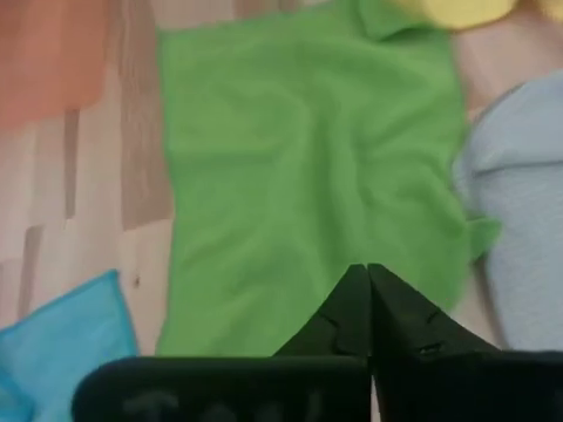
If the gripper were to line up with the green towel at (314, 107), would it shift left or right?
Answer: Left
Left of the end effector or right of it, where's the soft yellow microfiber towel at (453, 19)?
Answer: Right
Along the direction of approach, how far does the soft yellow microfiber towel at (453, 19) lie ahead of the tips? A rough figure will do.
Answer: 13 inches
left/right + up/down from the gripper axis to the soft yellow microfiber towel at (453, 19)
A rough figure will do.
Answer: Right: 5 inches, then up: 4 inches
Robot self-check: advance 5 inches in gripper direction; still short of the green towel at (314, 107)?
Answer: Yes
